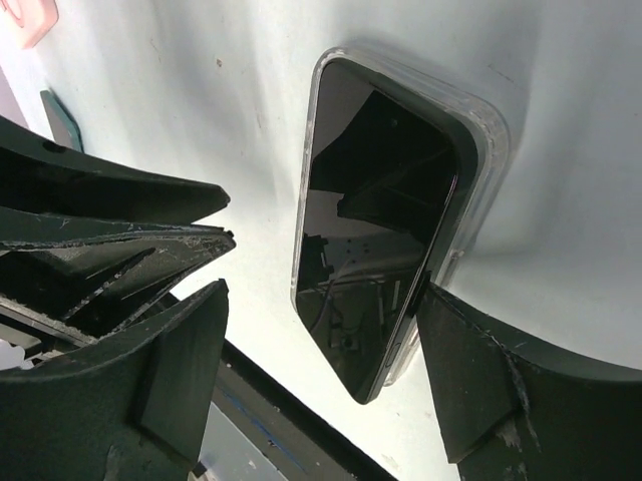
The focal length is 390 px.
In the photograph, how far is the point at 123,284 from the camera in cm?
18.3

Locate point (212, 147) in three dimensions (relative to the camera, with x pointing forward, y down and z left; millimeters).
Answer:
(238, -58, 69)

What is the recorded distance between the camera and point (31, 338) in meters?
0.170

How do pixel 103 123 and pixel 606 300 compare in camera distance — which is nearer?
pixel 606 300

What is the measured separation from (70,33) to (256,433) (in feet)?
1.367

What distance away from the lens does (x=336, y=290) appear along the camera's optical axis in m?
0.178

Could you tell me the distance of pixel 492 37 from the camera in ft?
0.349

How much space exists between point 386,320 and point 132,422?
3.99 inches

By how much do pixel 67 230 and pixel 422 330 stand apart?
0.466 feet

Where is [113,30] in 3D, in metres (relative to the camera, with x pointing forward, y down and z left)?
(0.264, -0.145, 0.144)

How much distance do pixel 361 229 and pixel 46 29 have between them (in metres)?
0.376

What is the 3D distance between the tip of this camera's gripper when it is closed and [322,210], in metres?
0.034

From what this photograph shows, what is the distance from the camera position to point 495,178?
0.123 m

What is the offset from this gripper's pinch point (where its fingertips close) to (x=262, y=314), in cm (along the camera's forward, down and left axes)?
(14.0, 3.6, 4.5)

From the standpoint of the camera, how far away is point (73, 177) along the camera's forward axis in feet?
0.571

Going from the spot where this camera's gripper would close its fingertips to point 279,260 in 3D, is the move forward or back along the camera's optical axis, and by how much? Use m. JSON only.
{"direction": "forward", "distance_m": 0.090}

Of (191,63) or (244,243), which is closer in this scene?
(191,63)

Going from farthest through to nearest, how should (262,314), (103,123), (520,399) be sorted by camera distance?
(103,123) > (262,314) > (520,399)

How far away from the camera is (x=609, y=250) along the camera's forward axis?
108 mm

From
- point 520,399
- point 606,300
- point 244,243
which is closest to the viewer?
point 520,399

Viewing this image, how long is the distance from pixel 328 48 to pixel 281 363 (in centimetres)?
23.3

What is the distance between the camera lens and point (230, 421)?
1.590 feet

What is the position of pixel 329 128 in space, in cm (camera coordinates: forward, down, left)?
(14.3, -4.2, -0.1)

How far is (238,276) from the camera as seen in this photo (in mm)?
292

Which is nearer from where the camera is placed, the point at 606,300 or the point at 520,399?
the point at 520,399

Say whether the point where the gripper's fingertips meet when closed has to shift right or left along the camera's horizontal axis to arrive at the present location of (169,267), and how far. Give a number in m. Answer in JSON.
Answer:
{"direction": "left", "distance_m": 0.073}

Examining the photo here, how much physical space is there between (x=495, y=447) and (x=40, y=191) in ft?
0.656
